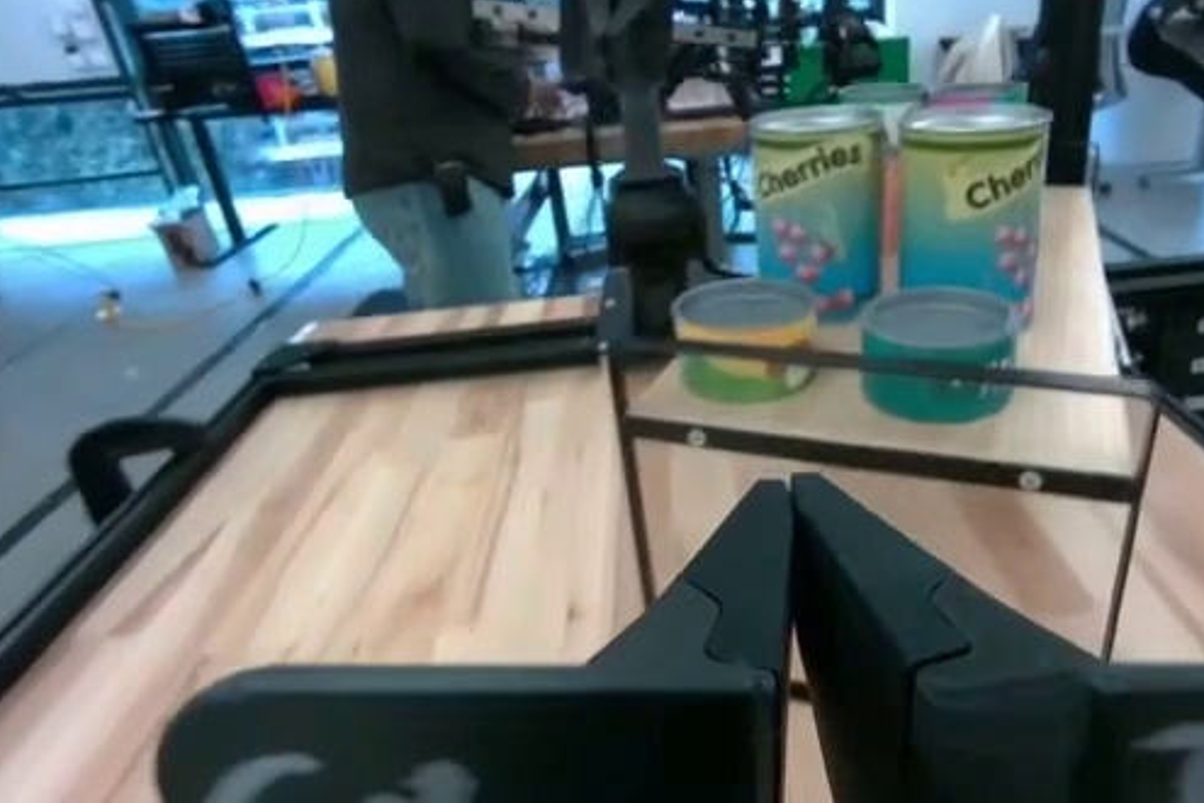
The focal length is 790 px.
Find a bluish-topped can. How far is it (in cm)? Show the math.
Pixel: (971, 144)
Edge pixels: (903, 201), (1036, 214)
Span in the image = √((1036 − 903)² + (214 − 201)²) = 134 px
Actual span ≈ 5.8 cm
Depth = focal length × actual span / span in the image = 790 × 5.8 / 134 = 34.2 cm
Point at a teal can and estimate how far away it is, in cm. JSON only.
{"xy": [937, 324], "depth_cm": 31.2}
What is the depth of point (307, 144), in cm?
387.6
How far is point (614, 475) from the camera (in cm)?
55.5
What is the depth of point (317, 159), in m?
3.944
